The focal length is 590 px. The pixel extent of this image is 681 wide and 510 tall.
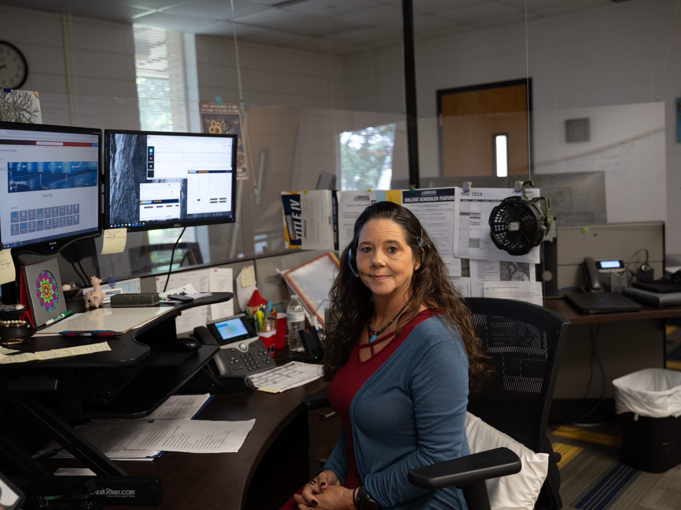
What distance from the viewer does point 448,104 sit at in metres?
5.91

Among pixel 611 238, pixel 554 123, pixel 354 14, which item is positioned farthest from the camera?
pixel 354 14

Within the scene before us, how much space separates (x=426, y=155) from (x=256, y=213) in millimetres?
1600

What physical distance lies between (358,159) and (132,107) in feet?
4.36

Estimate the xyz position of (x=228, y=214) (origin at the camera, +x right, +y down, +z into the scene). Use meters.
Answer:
(-0.40, -0.15, 2.11)

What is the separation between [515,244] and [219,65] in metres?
3.30

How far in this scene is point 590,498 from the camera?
2.37m

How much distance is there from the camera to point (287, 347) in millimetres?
2217

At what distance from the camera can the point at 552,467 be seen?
1.48m

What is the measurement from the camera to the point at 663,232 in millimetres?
2857

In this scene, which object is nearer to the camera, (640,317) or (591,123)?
(640,317)

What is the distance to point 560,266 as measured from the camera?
2.93m

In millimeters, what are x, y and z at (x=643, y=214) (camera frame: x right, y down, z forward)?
(1821, -243, 3531)

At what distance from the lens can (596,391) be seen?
10.1ft

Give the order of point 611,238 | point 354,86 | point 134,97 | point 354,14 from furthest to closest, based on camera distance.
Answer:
point 354,86, point 354,14, point 611,238, point 134,97

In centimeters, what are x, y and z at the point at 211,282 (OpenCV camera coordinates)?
(-49, 10, 222)

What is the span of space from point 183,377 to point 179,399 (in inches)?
8.5

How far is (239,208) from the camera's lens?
247cm

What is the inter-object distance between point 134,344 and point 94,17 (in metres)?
3.34

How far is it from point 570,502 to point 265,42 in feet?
14.9

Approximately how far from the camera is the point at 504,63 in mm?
5486

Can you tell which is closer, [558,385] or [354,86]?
[558,385]

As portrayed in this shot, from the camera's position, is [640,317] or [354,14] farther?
[354,14]
